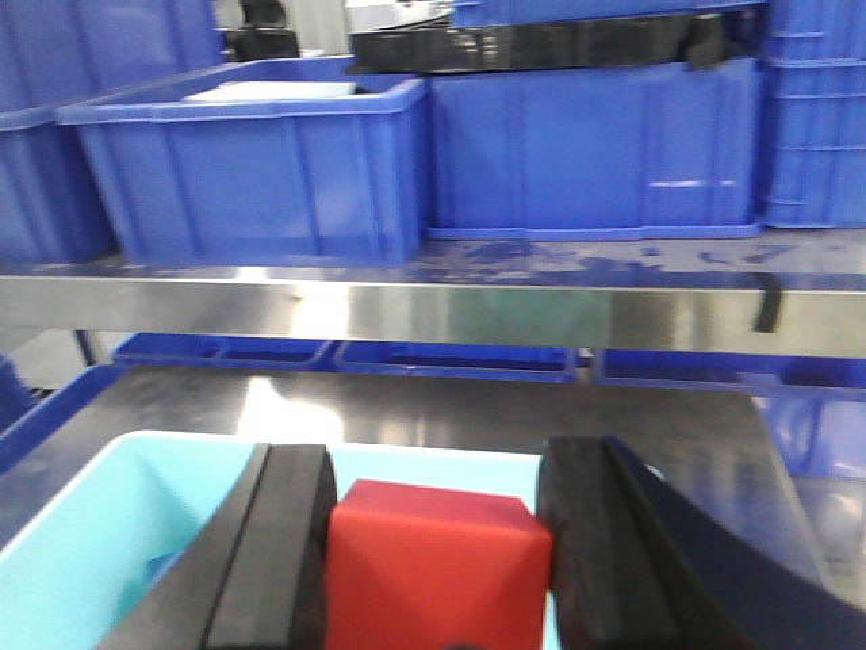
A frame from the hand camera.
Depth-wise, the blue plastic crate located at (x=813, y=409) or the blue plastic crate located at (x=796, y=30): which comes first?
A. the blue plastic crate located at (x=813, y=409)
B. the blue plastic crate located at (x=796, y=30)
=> B
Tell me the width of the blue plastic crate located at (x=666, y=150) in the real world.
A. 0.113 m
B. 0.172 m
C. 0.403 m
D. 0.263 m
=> B
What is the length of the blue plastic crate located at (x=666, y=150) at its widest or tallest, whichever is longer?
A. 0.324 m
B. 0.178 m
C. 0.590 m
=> A
